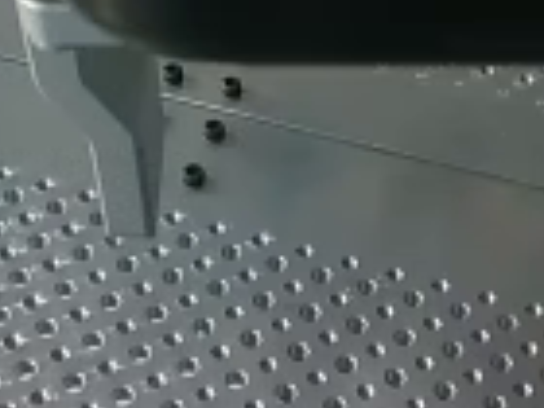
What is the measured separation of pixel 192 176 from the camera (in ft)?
1.742

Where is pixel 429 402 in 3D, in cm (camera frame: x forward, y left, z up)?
(46.6, -6.2, -7.8)

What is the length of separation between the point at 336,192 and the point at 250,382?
0.350ft

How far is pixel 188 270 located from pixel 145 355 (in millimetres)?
45

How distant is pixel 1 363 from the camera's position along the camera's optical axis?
0.465 m

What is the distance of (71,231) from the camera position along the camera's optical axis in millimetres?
508

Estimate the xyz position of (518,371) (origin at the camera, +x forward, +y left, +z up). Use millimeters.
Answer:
(478, -99, -67)

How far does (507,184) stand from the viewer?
54.2 centimetres

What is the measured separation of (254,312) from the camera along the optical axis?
19.21 inches

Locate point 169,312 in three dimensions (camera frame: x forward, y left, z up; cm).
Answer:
(48.5, 4.2, -4.4)

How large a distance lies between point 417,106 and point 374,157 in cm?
4.1

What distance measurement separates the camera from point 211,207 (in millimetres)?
522

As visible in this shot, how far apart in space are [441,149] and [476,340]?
0.105m

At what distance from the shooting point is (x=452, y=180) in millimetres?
541

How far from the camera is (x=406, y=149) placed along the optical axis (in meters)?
0.552

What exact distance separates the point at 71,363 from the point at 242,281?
0.079m

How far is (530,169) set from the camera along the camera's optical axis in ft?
1.799
